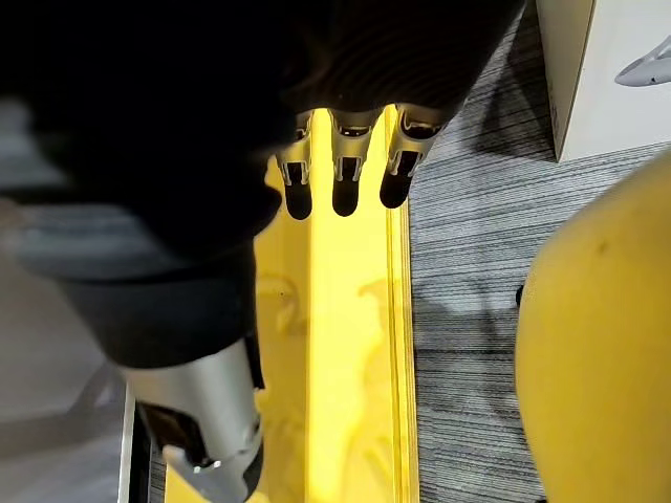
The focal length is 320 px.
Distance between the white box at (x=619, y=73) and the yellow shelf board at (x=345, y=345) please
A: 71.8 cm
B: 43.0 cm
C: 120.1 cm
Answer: B: 43.0 cm
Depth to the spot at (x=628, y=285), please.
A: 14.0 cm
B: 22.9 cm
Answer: A: 14.0 cm
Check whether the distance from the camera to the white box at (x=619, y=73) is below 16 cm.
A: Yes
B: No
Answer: B: No
